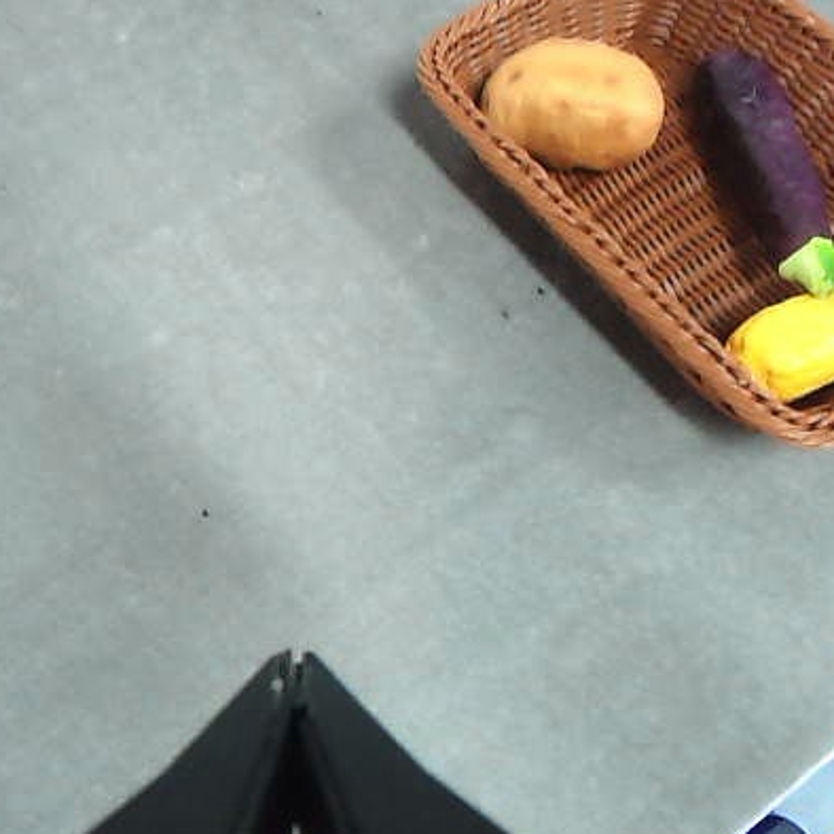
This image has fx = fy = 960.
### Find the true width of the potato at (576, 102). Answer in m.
0.066 m

